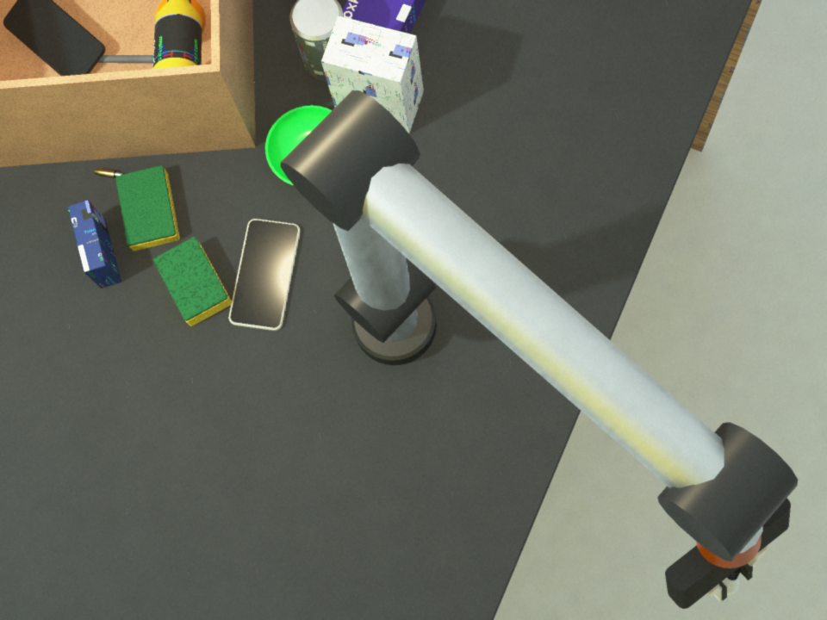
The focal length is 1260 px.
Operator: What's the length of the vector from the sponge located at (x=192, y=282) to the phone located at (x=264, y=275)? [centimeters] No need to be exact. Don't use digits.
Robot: Nine centimetres
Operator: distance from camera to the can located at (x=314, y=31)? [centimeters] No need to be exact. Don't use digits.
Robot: One hundred fifty-four centimetres
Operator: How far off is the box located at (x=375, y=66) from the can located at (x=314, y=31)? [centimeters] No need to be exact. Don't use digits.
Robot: Eleven centimetres
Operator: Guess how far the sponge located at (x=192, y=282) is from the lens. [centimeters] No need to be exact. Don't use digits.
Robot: One hundred fifty-six centimetres
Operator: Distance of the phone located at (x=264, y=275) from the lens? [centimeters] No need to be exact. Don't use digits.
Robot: One hundred fifty-eight centimetres
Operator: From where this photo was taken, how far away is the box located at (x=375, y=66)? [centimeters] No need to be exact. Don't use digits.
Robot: One hundred forty-nine centimetres
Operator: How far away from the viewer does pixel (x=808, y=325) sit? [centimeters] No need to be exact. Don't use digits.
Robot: Two hundred thirty-three centimetres
